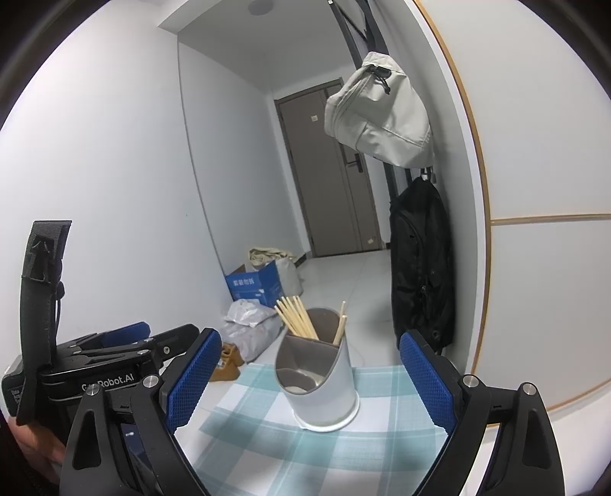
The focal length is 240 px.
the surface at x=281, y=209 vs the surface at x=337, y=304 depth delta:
0.78 m
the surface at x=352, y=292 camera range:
1.76 m
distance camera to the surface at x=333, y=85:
2.01 m
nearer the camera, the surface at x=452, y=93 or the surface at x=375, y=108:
The surface at x=452, y=93
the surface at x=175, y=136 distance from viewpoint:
1.15 m
